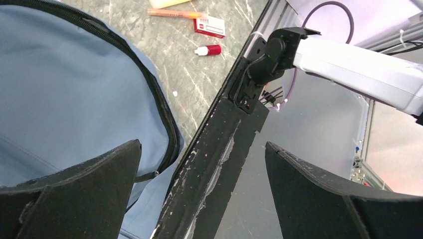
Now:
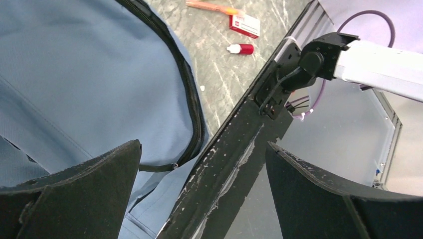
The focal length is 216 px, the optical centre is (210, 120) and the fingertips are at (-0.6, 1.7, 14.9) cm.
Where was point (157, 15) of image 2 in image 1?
[116, 30]
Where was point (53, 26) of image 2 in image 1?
[10, 54]
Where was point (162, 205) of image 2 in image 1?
[148, 213]
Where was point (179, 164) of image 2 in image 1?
[160, 171]
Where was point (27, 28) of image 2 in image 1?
out of view
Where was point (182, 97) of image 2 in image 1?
[153, 107]
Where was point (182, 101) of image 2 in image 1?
[154, 110]
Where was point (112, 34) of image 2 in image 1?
[74, 54]
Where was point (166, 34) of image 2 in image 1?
[127, 47]
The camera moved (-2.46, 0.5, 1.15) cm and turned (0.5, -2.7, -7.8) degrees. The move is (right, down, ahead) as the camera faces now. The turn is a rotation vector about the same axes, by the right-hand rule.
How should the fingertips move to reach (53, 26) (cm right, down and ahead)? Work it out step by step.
Match in image 1: (10, 54)
Lens distortion: small
Corrected for the turn = (10, 54) rotated by (-0.5, 2.7, 7.8) degrees = (39, 34)
Shift in x = 39 − 53 = -14 px
Pixels from centre = 39 − 210 = -171 px
Depth = (focal length × move right − pixels from centre × move ahead) / shift = (216 × (-2.46) − (-171) × 1.15) / (-14) = (-531.36 − (-196.65)) / (-14) = -334.71 / (-14) = 23.9 cm
Right of the camera ≈ -17.7 cm
Down from the camera ≈ -10.6 cm
From the fingertips = (right, down, depth) − fingertips = (-17.7, -10.6, 23.9) − (-0.6, 1.7, 14.9) = (-17.1, -12.3, 9.0) cm
Would the fingertips close on that exact spot? no
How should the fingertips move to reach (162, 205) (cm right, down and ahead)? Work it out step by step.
Match in image 1: (148, 213)
Lens distortion: small
Corrected for the turn = (148, 213) rotated by (-0.5, 2.7, 7.8) degrees = (147, 205)
Shift in x = 147 − 162 = -15 px
Pixels from centre = 147 − 210 = -63 px
Depth = (focal length × move right − pixels from centre × move ahead) / shift = (216 × (-2.46) − (-63) × 1.15) / (-15) = (-531.36 − (-72.45)) / (-15) = -458.91 / (-15) = 30.6 cm
Right of the camera = (x − centre x) × depth / focal length = (162 − 210) × 30.6 / 216 = -6.8 cm
Down from the camera = (y − centre y) × depth / focal length = (205 − 120) × 30.6 / 216 = 12.0 cm
From the fingertips = (right, down, depth) − fingertips = (-6.8, 12.0, 30.6) − (-0.6, 1.7, 14.9) = (-6.2, 10.3, 15.7) cm
Would the fingertips close on that exact spot? no
